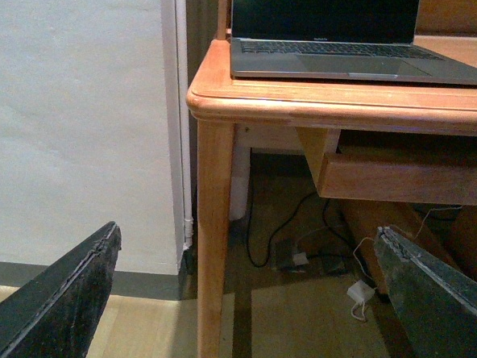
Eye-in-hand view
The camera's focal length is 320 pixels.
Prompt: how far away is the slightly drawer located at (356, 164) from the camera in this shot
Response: 331 mm

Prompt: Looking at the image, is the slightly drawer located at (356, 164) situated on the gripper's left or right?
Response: right

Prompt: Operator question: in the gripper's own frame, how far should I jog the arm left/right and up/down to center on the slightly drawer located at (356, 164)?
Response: 134 mm to the right, 92 mm down

